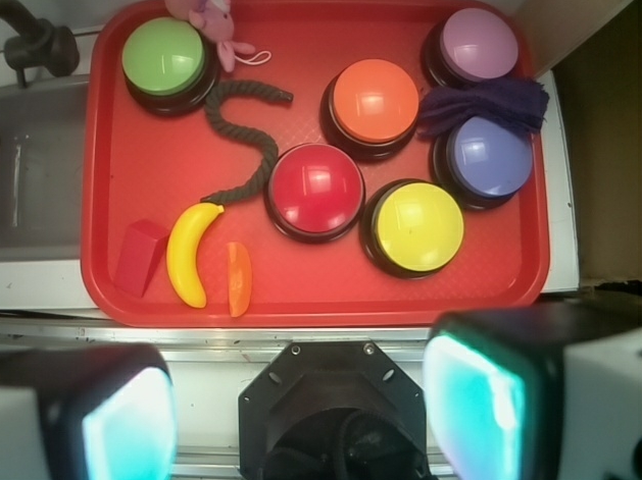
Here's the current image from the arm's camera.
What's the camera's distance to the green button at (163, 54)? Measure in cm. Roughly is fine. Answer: That's 27 cm.
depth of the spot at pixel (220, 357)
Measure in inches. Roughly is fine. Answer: It's roughly 11 in from the lens.
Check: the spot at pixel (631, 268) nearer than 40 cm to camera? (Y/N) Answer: Y
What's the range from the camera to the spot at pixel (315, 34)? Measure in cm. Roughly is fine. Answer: Roughly 31 cm from the viewpoint.
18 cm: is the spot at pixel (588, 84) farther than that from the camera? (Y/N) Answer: Y
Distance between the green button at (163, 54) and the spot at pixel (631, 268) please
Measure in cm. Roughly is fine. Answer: Estimated: 43 cm.
